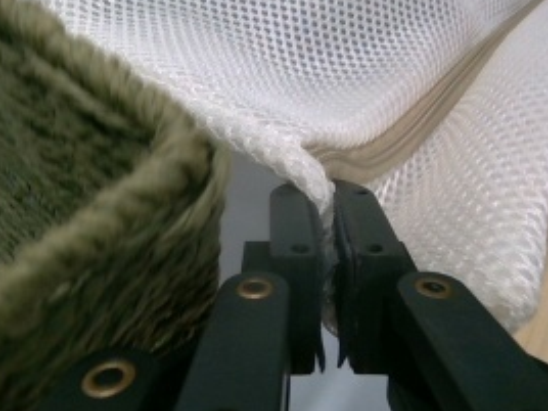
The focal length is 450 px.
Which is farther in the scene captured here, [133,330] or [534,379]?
[133,330]

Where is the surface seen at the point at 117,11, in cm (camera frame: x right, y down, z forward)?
(-5.9, -7.3, 16.4)

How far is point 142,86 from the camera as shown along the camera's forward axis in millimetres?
68

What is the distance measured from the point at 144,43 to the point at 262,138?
8.7 cm

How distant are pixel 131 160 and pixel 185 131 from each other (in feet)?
0.064

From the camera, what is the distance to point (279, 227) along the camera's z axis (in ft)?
0.286

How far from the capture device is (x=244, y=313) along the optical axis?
65 mm

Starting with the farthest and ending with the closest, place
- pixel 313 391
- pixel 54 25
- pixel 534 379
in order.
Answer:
pixel 313 391
pixel 54 25
pixel 534 379

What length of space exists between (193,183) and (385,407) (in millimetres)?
137

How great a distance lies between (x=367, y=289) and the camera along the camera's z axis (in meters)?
0.079

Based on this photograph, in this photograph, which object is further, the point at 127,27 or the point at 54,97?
the point at 127,27

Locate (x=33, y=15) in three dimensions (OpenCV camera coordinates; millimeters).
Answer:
(-41, -33, 75)

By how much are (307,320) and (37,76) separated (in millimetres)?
66

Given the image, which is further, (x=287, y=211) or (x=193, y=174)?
(x=287, y=211)

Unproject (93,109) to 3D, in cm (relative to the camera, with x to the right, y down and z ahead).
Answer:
(-3.0, -1.6, 7.2)

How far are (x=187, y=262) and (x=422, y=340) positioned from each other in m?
0.036

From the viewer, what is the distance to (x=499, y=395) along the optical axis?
51 mm

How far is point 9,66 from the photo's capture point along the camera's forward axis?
0.090 m

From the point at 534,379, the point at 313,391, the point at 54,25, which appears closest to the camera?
the point at 534,379

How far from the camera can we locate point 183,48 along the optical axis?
0.174 meters

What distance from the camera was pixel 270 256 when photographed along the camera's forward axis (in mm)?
80

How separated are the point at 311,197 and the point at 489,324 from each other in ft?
0.155

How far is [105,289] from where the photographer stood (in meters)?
0.062
